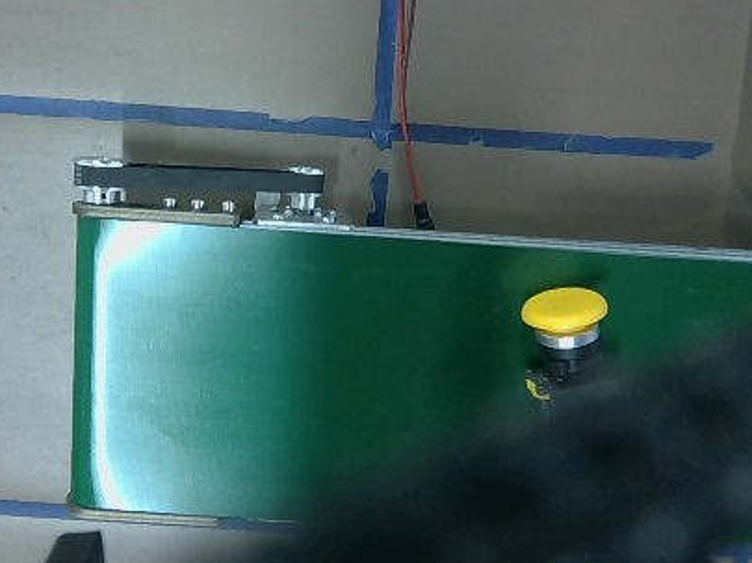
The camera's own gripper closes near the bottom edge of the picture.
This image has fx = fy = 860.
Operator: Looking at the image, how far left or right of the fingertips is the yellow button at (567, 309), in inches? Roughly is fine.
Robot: right: 5 in
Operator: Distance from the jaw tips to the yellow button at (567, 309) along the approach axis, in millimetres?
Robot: ~254 mm
